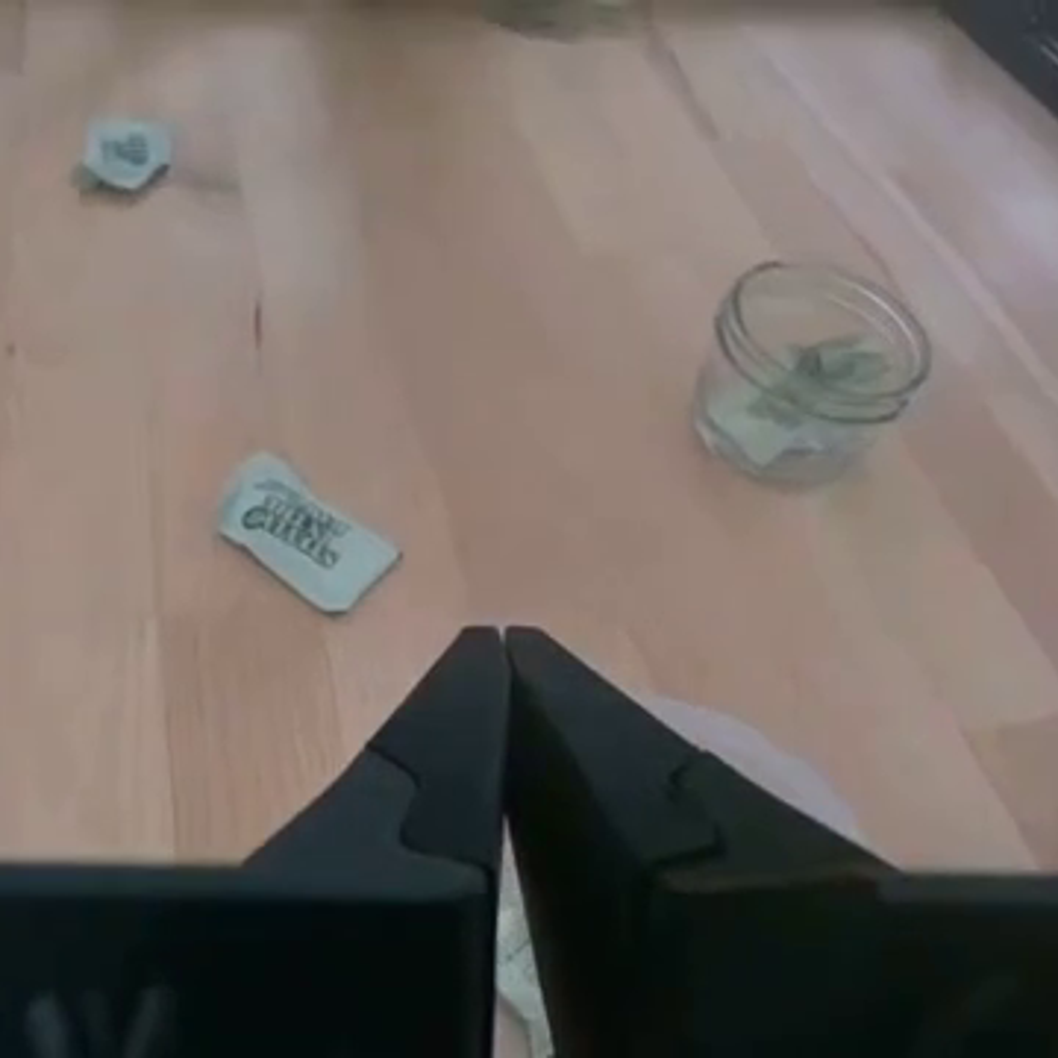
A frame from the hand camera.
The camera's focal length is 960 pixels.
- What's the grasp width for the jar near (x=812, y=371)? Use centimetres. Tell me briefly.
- The real width of the jar near (x=812, y=371) is roughly 6cm.
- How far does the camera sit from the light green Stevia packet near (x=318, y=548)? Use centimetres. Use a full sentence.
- In this image, the depth of the light green Stevia packet near (x=318, y=548) is roughly 30cm.
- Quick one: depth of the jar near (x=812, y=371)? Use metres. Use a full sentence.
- The distance from the camera to the jar near (x=812, y=371) is 0.33m.
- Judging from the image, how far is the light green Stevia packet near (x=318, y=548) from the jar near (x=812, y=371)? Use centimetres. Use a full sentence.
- As the crow flies, the light green Stevia packet near (x=318, y=548) to the jar near (x=812, y=371) is 18cm.
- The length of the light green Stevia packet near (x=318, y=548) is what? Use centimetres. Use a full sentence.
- Physically, the light green Stevia packet near (x=318, y=548) is about 6cm in length.
